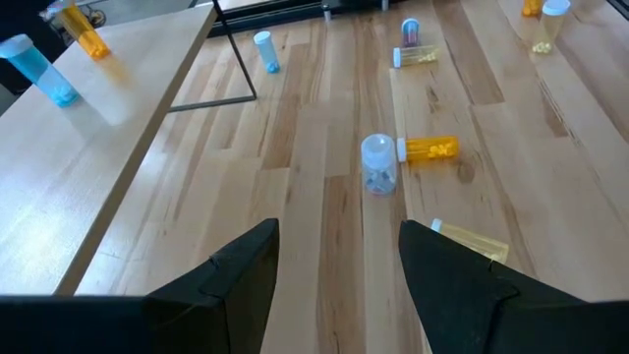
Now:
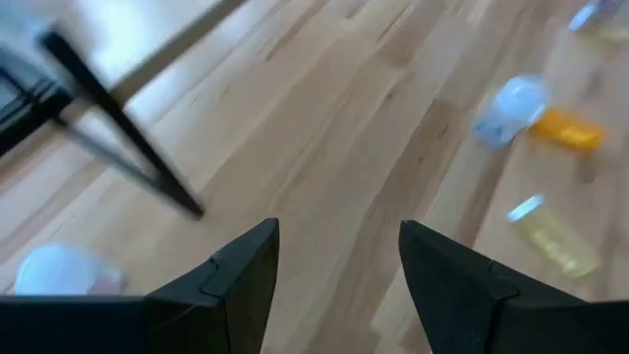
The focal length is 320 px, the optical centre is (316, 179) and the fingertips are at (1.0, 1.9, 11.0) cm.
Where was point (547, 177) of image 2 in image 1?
[439, 192]
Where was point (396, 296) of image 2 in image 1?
out of view
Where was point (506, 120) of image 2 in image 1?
[384, 166]
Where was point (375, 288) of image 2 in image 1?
out of view
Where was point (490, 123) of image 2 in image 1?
[375, 173]
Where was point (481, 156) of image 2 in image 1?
[383, 205]
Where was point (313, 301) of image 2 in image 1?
out of view
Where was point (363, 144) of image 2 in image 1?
[286, 239]
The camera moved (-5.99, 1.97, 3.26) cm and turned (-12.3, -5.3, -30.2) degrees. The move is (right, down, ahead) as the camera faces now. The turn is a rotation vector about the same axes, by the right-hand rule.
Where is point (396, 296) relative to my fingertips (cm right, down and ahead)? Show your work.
Match in image 1: out of view, so can't triangulate
Depth by eye ~ 24.0 cm
Right of the camera = (x - centre x) * depth / focal length = (396 - 316) * 24.0 / 320 = 6.0 cm
Down from the camera = (y - centre y) * depth / focal length = (296 - 179) * 24.0 / 320 = 8.8 cm
From the fingertips = (right, down, depth) - fingertips = (6.0, 8.8, 24.0) - (1.0, 1.9, 11.0) = (5.0, 6.9, 13.0) cm
Between the fingers? no
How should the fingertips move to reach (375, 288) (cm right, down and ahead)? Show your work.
Match in image 1: out of view, so can't triangulate
Depth by eye ~ 24.2 cm
Right of the camera = (x - centre x) * depth / focal length = (375 - 316) * 24.2 / 320 = 4.5 cm
Down from the camera = (y - centre y) * depth / focal length = (288 - 179) * 24.2 / 320 = 8.2 cm
From the fingertips = (right, down, depth) - fingertips = (4.5, 8.2, 24.2) - (1.0, 1.9, 11.0) = (3.5, 6.3, 13.2) cm
Between the fingers? no
